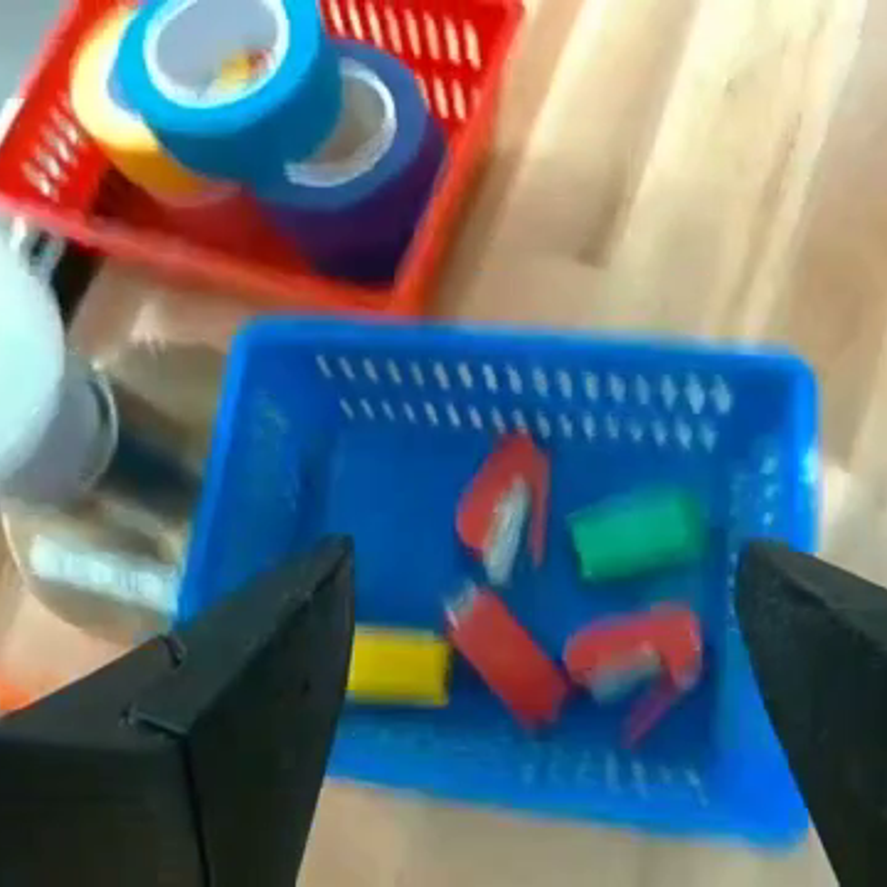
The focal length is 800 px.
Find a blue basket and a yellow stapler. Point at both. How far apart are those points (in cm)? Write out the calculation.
Blue basket: at (533, 390), depth ≈ 22.5 cm
Yellow stapler: at (395, 664), depth ≈ 22.3 cm
Gap across the image ≈ 8.6 cm
Depth gap = 22.5 - 22.3 = 0.2 cm
Straight-line distance = √(gap across the image² + depth gap²) = √(8.6² + 0.2²) = 8.6 cm
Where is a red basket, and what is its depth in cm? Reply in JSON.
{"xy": [55, 183], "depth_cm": 26.7}
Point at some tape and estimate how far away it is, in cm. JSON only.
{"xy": [220, 60], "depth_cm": 23.2}
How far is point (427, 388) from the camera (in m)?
0.233
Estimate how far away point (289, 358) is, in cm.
22.4
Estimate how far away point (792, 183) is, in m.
0.271
